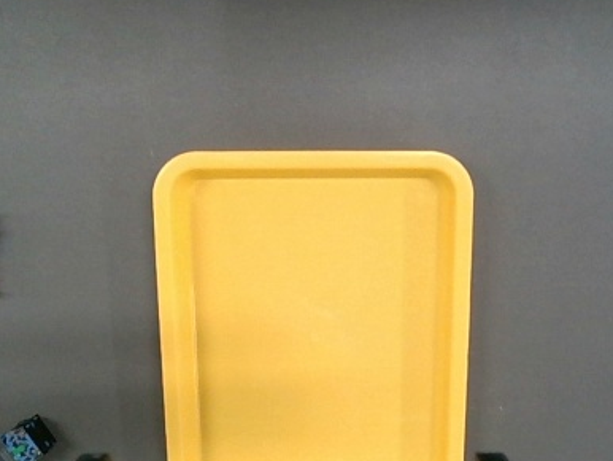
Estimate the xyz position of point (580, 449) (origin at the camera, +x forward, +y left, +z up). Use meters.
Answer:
(0.566, -0.260, -0.208)

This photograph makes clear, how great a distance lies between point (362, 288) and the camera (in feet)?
1.80

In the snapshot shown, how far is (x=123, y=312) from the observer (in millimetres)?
561

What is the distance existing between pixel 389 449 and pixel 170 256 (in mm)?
270

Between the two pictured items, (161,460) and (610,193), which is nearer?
(610,193)

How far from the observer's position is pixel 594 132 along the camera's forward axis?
20.91 inches

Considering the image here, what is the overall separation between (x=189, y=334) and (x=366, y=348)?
16.0 cm

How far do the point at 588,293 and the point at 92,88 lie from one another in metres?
0.47

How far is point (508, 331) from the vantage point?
554 mm

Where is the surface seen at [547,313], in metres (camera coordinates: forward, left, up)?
(0.551, -0.220, -0.076)

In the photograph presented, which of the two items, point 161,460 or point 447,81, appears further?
point 161,460

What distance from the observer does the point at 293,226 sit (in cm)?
54.4

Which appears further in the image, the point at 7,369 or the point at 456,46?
the point at 7,369

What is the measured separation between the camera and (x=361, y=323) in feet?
1.82

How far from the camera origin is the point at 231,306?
1.817 ft

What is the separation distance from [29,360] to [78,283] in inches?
3.47

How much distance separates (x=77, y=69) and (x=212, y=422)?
1.102 feet

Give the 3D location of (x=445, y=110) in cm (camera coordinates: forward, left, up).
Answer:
(53.2, -12.0, 10.3)

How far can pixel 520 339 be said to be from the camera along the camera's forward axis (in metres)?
0.55

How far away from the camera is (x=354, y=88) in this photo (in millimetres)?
531

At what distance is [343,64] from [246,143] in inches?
4.21
